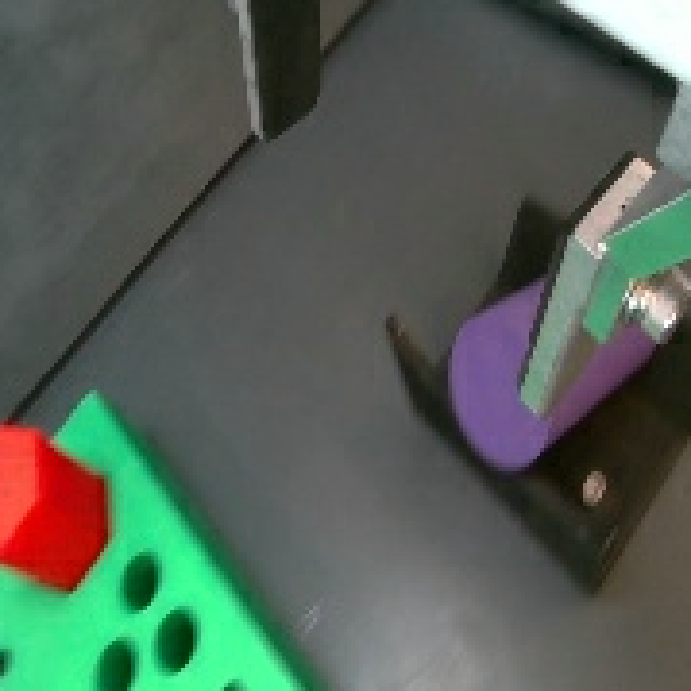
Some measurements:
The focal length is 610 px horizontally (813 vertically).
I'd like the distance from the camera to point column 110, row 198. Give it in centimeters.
42.7
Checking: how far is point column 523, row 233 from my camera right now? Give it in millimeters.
336
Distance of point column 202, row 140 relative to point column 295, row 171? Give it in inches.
2.8
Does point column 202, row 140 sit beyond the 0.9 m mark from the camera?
no
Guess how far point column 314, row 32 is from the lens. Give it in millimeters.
156
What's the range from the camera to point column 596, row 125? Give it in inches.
15.0
